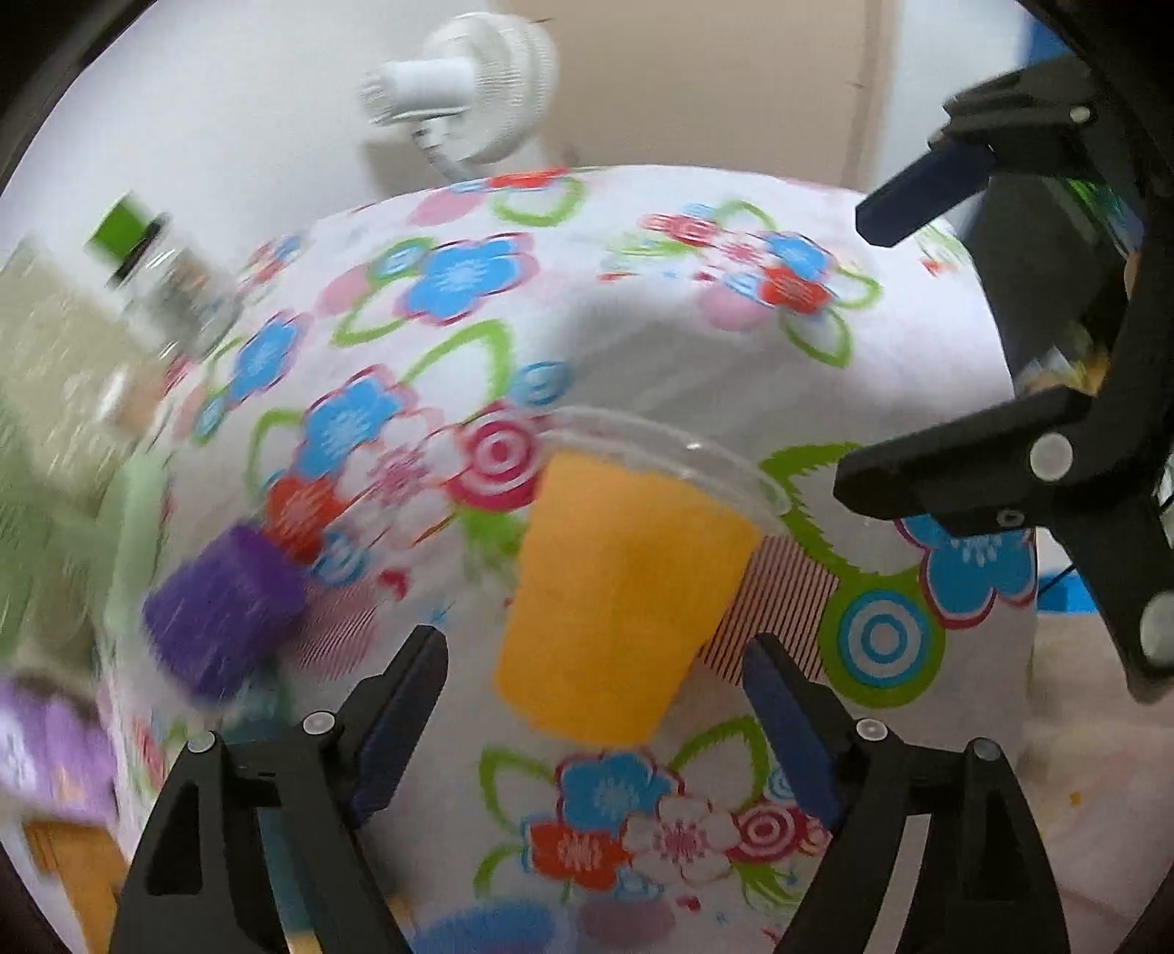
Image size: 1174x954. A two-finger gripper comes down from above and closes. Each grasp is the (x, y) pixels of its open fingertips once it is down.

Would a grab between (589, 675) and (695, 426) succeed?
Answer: No

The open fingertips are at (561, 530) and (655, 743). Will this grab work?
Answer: No

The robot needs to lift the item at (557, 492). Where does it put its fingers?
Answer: [[503, 564], [733, 671]]

